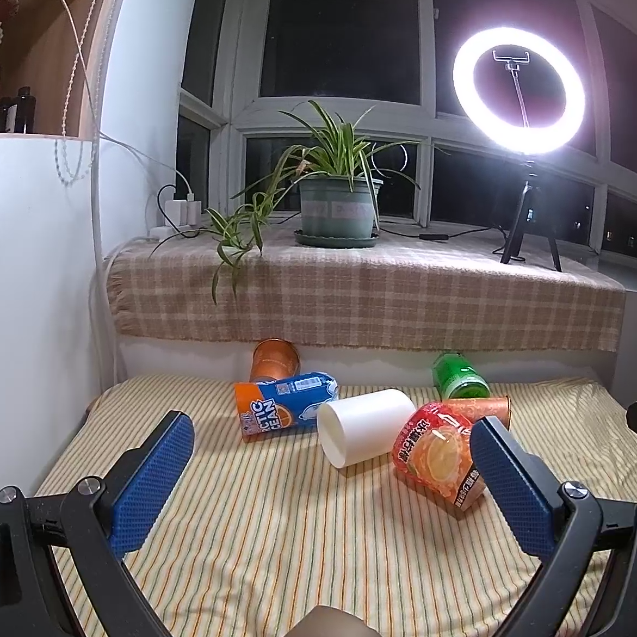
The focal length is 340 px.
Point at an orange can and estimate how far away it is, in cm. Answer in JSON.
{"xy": [273, 359], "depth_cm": 46.4}
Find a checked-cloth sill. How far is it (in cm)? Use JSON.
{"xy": [360, 299], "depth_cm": 47.1}
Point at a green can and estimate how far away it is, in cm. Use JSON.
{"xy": [458, 378], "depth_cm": 41.8}
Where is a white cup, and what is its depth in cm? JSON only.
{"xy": [364, 425], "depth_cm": 32.5}
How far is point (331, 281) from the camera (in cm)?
46.3
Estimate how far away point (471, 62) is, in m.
0.435
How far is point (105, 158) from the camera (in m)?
0.414
